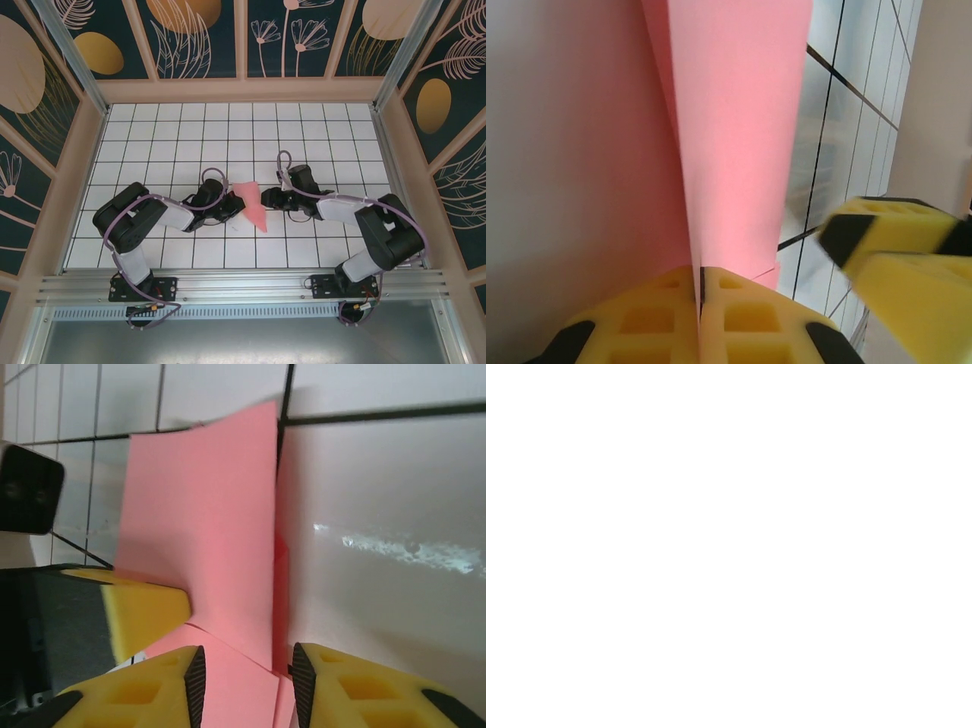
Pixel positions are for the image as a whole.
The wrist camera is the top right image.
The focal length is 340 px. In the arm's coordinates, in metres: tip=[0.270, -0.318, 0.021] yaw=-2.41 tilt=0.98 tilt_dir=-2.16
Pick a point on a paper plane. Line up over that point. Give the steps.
Paper plane: at (735, 123)
Going straight down, the gripper lands at: (667, 270)
Gap right in the image ≈ 0.035 m
Gap up in the image ≈ 0.039 m
Image right, in the arm's axes = (cos(yaw), sin(yaw)) = (cos(-2.41), sin(-2.41)) = (-0.744, -0.668)
Image up, in the arm's axes = (-sin(yaw), cos(yaw)) = (0.668, -0.744)
Move = gap right × image right + gap up × image up = 0.035 × (-0.744, -0.668) + 0.039 × (0.668, -0.744) = (0.000, -0.052) m
Target = tip + move = (0.270, -0.318) + (0.000, -0.052) = (0.270, -0.370) m
Length of the move = √(0.000² + (-0.052)²) = 0.052 m
Lined up before moving (within 0.02 m)? 0.052 ≥ 0.02, so no
